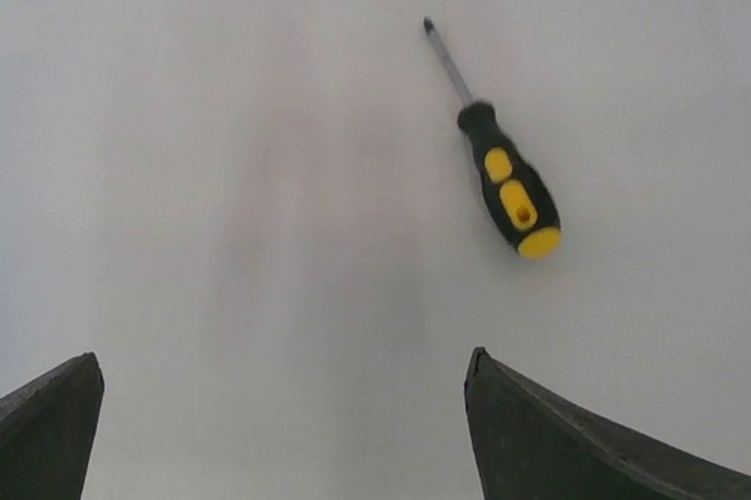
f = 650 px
the screwdriver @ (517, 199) left-right relation to gripper: right
gripper advance to level with the screwdriver: 0.12 meters
